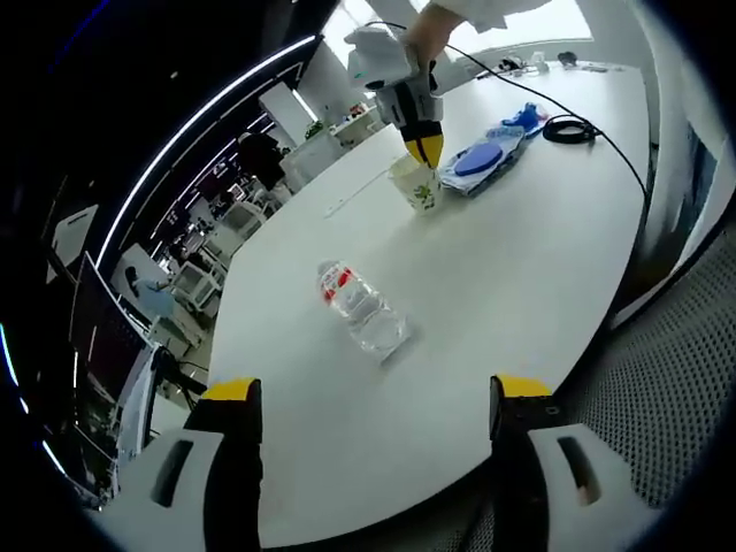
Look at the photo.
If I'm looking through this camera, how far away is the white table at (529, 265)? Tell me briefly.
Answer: 20.4 centimetres or so.
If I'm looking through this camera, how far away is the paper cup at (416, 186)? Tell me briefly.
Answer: 31.5 centimetres or so.
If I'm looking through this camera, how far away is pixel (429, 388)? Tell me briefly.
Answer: 18.7 centimetres or so.
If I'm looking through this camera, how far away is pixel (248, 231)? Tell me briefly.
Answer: 267.7 centimetres or so.
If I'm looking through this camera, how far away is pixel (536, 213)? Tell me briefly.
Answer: 23.6 centimetres or so.
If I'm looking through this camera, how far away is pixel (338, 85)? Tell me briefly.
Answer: 406.0 centimetres or so.
